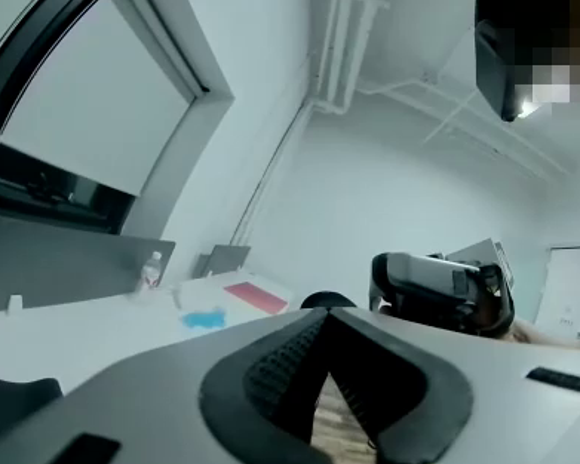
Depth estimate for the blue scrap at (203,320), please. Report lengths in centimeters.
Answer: about 79.1 centimeters
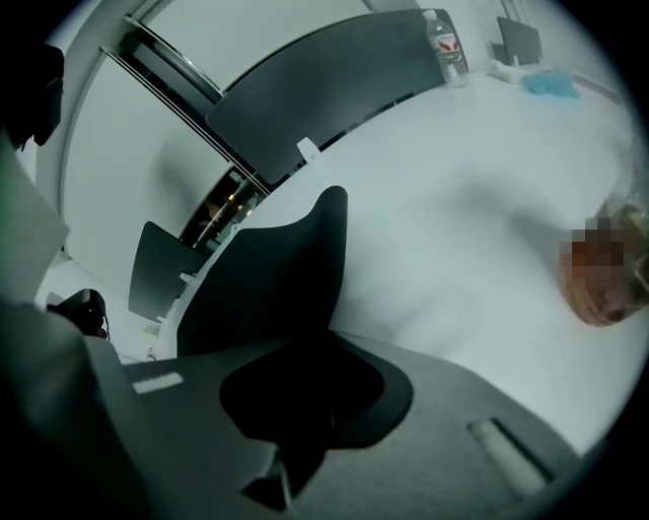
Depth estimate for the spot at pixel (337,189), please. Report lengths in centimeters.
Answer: about 21.7 centimeters
